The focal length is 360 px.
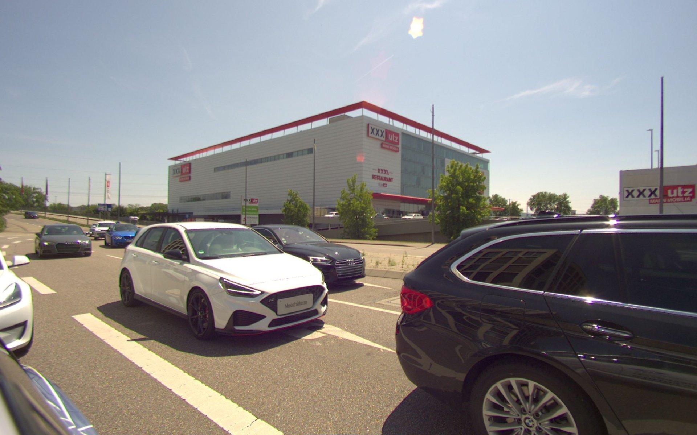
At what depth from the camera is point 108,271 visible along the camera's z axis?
10898 millimetres

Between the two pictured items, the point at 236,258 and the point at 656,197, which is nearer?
the point at 236,258

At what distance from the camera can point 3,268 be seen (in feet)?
14.6

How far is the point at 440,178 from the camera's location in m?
34.1

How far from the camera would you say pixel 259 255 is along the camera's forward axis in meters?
5.19

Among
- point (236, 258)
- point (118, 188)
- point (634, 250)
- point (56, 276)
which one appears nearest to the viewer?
point (634, 250)

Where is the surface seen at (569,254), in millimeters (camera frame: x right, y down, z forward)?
(1218, 200, 1954)

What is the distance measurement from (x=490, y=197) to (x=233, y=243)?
106 feet

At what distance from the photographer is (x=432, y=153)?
3073 cm

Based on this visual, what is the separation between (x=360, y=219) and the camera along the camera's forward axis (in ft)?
139

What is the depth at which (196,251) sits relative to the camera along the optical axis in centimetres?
502

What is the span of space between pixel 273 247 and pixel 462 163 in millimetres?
30926

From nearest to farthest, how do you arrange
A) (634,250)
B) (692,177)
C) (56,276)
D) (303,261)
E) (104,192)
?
(634,250) → (303,261) → (56,276) → (692,177) → (104,192)

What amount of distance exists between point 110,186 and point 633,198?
8457cm

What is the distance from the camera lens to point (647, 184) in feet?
95.2

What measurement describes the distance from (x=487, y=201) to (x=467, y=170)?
3396 millimetres

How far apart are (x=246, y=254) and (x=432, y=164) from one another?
2733 cm

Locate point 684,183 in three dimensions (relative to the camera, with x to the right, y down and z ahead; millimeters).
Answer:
(25900, -2384, 27482)

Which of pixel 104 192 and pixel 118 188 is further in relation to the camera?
pixel 104 192

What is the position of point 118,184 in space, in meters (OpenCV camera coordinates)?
(-37.87, -5.18, 61.12)

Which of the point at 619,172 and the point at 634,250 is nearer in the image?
the point at 634,250

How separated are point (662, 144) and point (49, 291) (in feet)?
108

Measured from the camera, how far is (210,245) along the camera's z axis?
728 centimetres
